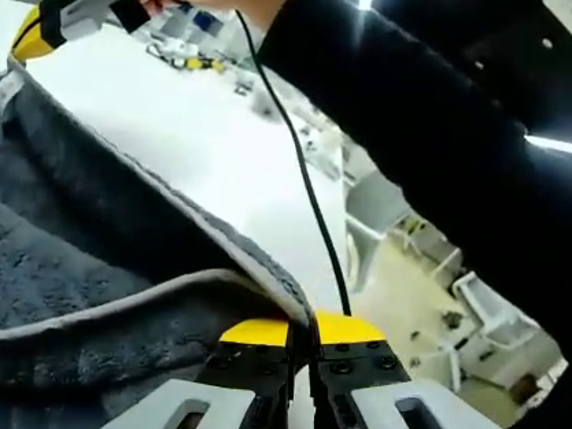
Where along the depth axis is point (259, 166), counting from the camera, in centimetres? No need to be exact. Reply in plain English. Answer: Seen from the camera, point (259, 166) lies at a depth of 36 centimetres.
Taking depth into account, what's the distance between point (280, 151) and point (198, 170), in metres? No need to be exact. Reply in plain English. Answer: Point (198, 170) lies at a distance from point (280, 151) of about 0.22 metres.
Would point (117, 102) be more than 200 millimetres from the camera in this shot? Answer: yes
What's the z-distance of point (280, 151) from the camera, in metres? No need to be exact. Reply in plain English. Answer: The camera sees point (280, 151) at a depth of 0.46 metres.
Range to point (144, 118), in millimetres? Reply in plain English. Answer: The range from the camera to point (144, 118) is 270 millimetres.
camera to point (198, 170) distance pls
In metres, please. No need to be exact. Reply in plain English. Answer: Point (198, 170) appears at a camera distance of 0.27 metres.
